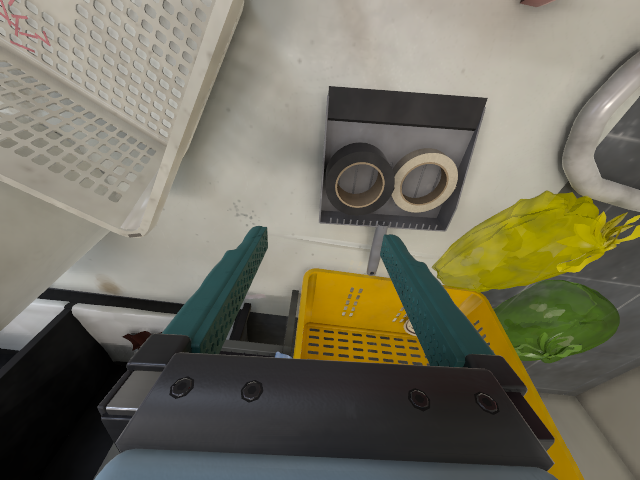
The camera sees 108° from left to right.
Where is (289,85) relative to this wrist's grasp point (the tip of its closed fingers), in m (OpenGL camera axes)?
(-0.050, 0.234, -0.187)

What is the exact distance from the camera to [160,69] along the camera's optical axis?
1.130 feet

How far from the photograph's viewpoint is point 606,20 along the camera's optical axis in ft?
0.99

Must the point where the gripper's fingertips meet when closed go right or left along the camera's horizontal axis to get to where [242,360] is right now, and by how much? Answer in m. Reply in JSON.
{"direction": "left", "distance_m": 0.023}

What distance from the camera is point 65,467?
617 mm

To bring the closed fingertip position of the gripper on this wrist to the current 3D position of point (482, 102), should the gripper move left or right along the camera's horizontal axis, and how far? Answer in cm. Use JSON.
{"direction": "right", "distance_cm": 24.5}

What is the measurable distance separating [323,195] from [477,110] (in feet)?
0.92

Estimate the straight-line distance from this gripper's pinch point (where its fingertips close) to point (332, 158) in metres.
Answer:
0.28

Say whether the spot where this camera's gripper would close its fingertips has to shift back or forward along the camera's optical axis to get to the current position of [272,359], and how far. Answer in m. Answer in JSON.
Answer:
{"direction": "back", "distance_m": 0.109}

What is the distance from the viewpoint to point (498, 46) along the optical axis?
1.055 ft

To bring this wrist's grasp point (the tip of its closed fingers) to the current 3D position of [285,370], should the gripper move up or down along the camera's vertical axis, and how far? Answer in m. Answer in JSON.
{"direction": "down", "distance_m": 0.031}

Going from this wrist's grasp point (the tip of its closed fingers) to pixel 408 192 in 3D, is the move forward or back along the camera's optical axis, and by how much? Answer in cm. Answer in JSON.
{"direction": "forward", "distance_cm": 28.4}

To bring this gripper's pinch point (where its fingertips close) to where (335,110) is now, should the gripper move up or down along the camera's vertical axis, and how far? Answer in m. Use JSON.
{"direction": "up", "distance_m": 0.203}

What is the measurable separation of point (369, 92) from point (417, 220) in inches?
9.81

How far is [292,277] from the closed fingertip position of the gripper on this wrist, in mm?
458

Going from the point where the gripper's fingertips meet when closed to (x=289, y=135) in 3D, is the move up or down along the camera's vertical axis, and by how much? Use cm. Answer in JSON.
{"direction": "up", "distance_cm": 17.8}

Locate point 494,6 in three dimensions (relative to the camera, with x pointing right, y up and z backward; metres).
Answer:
(0.221, 0.296, -0.298)

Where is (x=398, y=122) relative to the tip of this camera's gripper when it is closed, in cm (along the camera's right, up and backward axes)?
(12.1, 18.8, -20.7)

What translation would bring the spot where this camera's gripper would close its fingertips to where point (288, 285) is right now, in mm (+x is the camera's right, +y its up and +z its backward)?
(-88, -121, -460)

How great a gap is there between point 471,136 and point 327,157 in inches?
9.40
